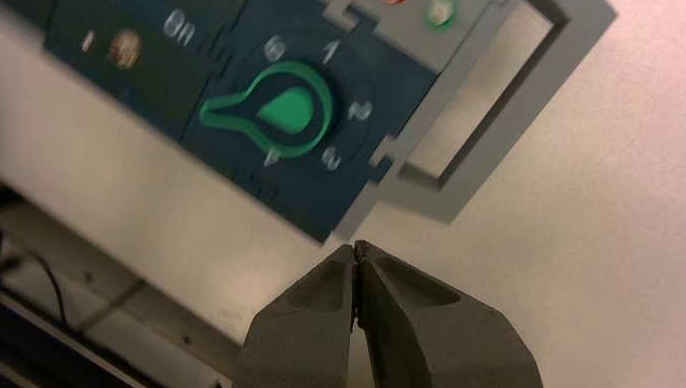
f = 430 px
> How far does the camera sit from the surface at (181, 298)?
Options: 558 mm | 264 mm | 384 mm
384 mm
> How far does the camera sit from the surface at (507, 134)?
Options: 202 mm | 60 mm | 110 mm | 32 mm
202 mm
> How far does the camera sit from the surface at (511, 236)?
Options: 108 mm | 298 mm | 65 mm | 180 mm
298 mm
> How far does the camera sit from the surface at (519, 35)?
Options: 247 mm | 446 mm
247 mm
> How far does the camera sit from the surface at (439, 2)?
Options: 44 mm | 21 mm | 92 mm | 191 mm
191 mm
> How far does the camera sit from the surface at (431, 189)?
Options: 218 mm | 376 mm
218 mm
